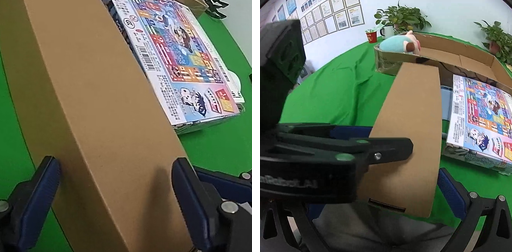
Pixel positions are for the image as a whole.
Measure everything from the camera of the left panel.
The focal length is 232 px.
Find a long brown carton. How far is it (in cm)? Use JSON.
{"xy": [76, 79], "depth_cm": 13.6}
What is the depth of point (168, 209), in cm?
11.9
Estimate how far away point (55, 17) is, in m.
0.155
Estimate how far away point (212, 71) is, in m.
0.265
